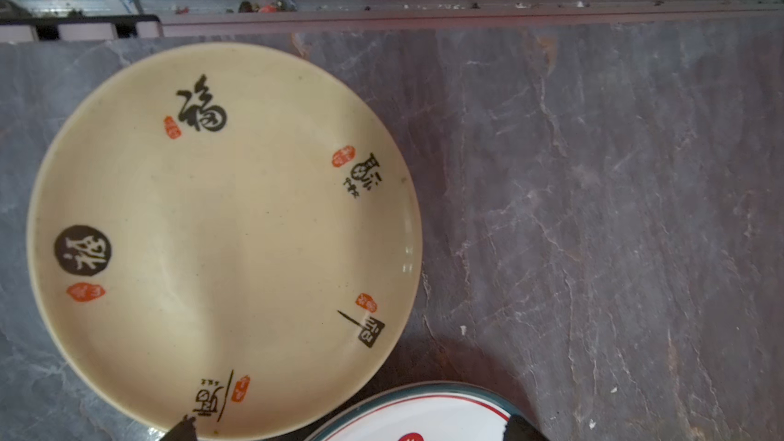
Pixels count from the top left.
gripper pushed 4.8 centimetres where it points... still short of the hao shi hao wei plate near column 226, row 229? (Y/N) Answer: Y
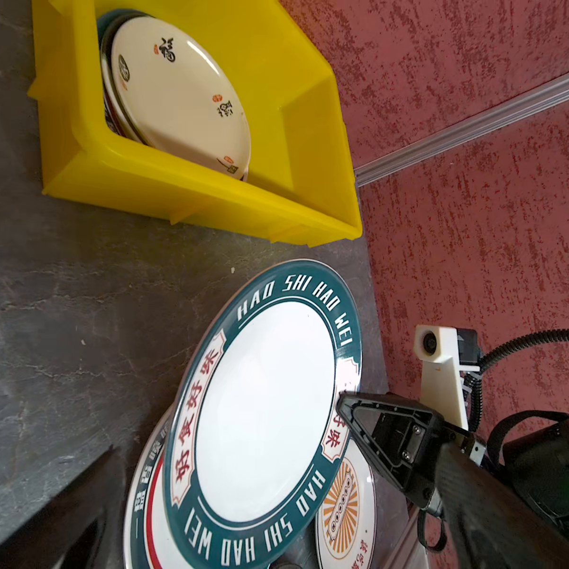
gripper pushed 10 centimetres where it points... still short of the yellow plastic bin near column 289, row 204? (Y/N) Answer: Y
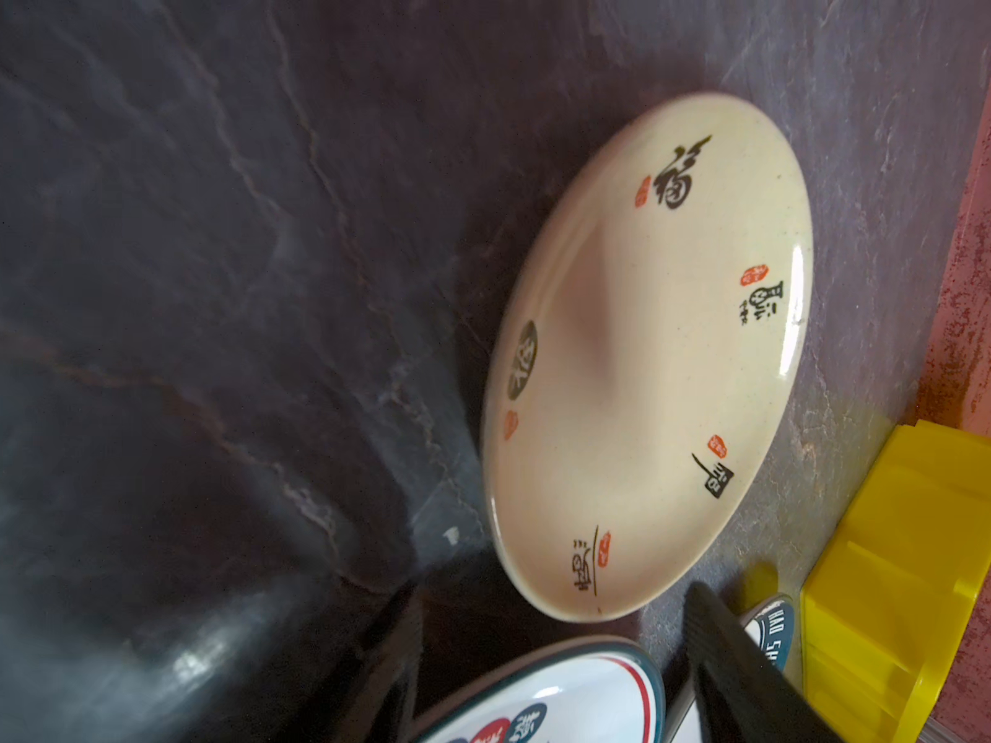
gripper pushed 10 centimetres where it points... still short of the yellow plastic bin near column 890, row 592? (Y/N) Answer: Y
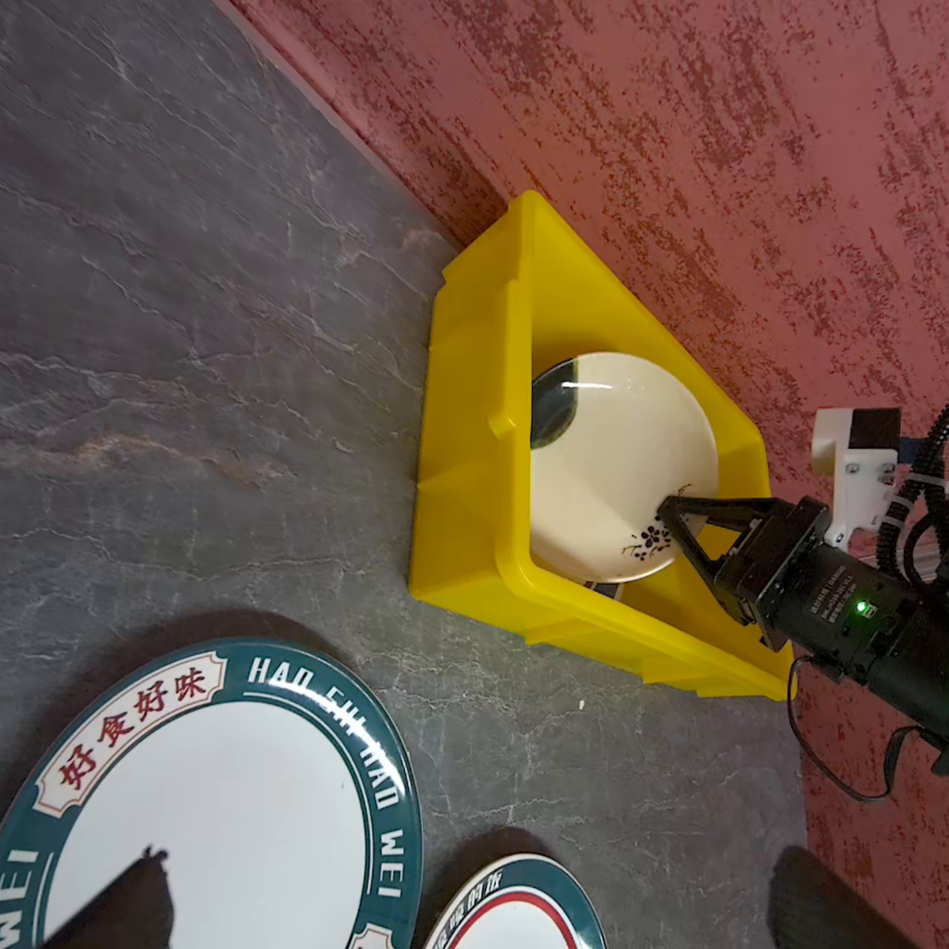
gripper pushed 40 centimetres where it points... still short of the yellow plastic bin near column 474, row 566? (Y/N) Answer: N
